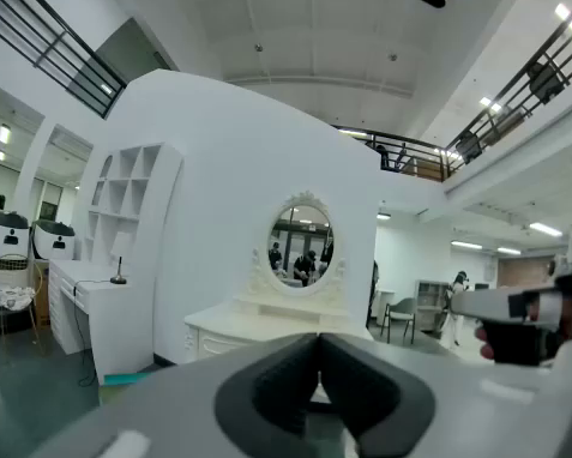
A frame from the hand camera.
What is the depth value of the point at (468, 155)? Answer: ~2.26 meters
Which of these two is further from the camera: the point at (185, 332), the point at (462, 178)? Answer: the point at (462, 178)
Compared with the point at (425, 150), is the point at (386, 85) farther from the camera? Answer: yes
